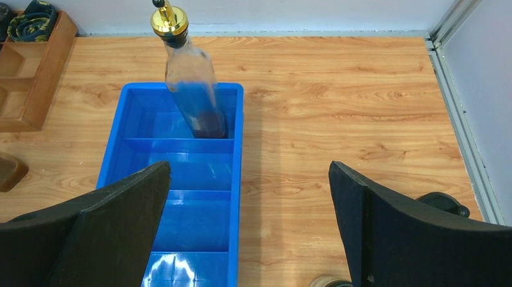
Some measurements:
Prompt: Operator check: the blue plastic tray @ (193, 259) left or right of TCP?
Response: Left

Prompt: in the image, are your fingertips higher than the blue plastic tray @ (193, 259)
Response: Yes

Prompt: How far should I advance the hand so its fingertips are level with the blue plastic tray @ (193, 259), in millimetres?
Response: Roughly 38 millimetres

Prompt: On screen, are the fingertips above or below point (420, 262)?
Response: Above

